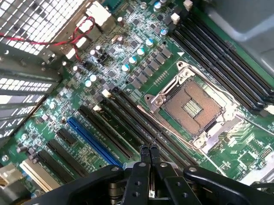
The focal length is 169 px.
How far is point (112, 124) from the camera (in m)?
0.21
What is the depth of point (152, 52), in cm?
20.5
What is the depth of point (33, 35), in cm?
15.3
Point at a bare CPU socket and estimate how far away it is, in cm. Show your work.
Location: (193, 106)
Edges: (174, 91), (209, 124)
Size in the image = √((209 − 174)² + (124 − 91)²) = 48 px
True size ≈ 5.8 cm
Depth = focal length × true size / size in the image = 169 × 5.8 / 48 = 20.4 cm
